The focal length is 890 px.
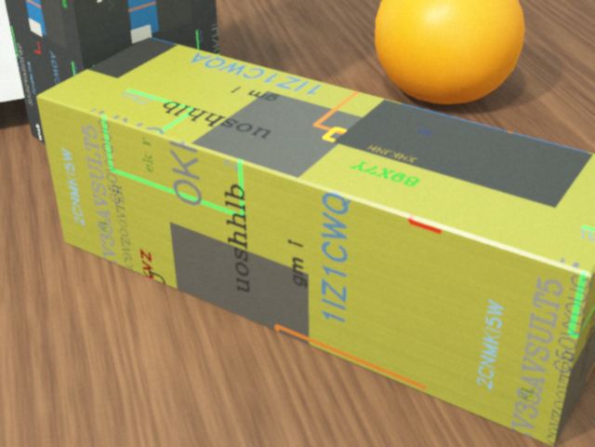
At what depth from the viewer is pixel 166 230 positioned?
0.33m

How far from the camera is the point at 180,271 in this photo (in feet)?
1.11

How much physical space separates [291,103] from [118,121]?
63 mm

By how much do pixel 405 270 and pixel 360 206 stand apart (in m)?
0.03

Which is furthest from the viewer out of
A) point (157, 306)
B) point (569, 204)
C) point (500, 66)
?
point (500, 66)

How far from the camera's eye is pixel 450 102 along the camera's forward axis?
0.46m

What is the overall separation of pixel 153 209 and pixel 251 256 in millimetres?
44

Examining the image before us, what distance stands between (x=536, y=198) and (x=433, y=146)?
0.139 ft

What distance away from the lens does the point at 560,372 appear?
263 millimetres

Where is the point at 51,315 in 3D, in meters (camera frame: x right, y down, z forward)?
(-0.092, 0.034, 0.335)

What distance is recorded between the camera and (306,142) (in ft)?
0.99

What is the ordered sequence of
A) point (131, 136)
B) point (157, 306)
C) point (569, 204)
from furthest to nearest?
point (157, 306) → point (131, 136) → point (569, 204)

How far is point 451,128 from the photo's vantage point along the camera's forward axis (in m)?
0.31

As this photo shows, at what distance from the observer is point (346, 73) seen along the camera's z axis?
507 mm

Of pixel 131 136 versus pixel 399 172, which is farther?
pixel 131 136

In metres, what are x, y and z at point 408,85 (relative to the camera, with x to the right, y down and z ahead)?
(0.056, -0.070, 0.452)

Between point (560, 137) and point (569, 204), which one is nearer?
point (569, 204)

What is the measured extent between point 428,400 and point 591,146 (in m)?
0.20

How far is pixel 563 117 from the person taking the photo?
1.509 ft

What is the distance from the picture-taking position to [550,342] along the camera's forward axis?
260 mm

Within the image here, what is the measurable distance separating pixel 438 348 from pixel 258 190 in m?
0.08

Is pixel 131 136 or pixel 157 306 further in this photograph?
pixel 157 306

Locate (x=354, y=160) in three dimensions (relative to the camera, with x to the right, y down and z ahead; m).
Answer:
(0.019, -0.021, 0.292)
